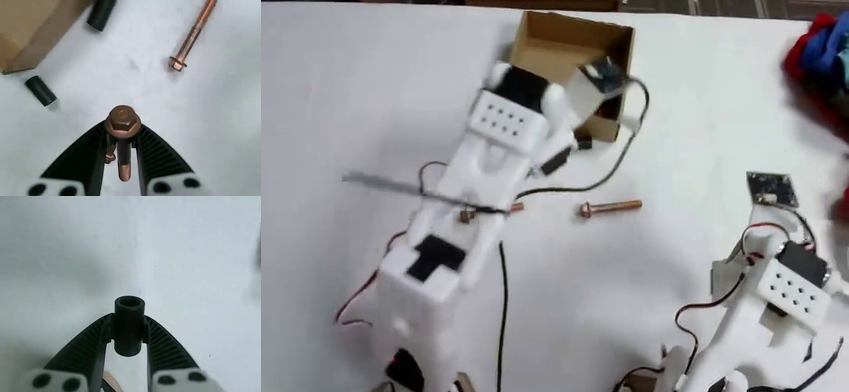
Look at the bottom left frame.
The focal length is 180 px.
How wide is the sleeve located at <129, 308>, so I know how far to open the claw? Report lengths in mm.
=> Approx. 20 millimeters.
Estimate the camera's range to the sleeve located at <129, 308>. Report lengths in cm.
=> Approx. 11.9 centimeters.
